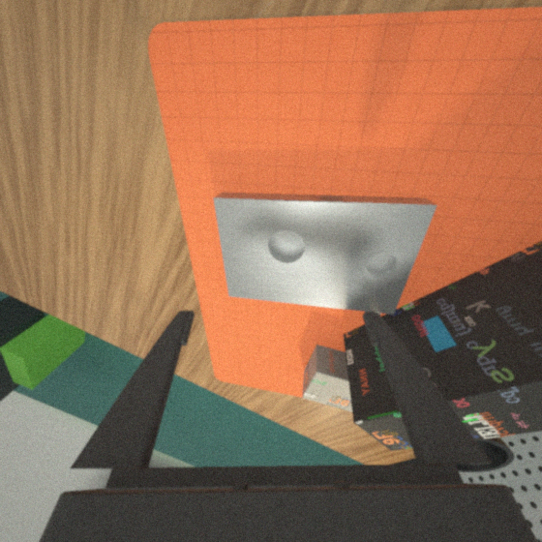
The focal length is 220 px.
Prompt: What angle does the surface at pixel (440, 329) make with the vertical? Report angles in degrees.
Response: 0

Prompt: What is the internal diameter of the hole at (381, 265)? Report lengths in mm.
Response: 21

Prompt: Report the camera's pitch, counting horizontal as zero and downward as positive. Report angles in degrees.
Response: 55

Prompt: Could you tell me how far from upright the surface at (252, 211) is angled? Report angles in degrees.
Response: 90

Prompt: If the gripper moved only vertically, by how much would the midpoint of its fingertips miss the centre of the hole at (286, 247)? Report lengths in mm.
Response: 21

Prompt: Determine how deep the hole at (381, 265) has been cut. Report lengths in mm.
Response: 5

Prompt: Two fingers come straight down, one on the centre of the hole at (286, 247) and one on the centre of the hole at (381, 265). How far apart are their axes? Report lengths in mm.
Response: 74

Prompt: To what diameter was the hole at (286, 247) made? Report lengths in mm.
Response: 29

